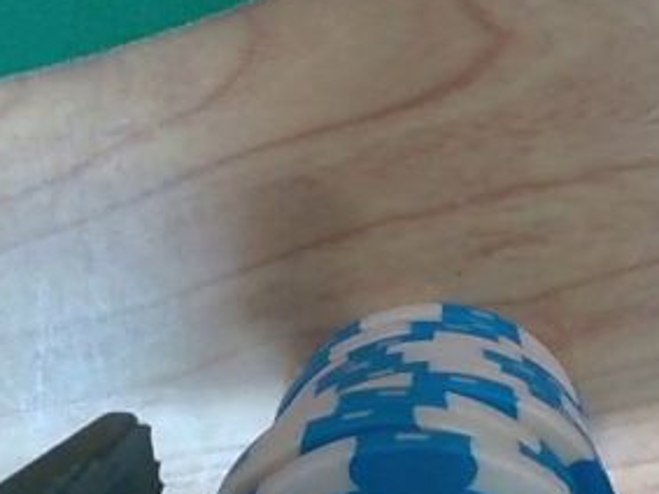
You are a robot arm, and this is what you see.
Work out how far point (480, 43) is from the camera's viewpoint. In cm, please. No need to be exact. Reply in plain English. The estimated depth of point (480, 43) from the camera is 10 cm.
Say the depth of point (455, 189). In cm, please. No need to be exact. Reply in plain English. Point (455, 189) has a depth from the camera of 11 cm.
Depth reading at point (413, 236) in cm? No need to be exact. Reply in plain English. The range from the camera to point (413, 236) is 11 cm.
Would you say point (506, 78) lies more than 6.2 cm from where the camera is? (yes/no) Yes.
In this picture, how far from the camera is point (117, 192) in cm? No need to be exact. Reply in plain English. Seen from the camera, point (117, 192) lies at a depth of 11 cm.
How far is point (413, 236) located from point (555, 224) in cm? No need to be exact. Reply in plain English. From point (413, 236) to point (555, 224) it is 2 cm.
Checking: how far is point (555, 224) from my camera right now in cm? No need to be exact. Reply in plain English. The depth of point (555, 224) is 11 cm.
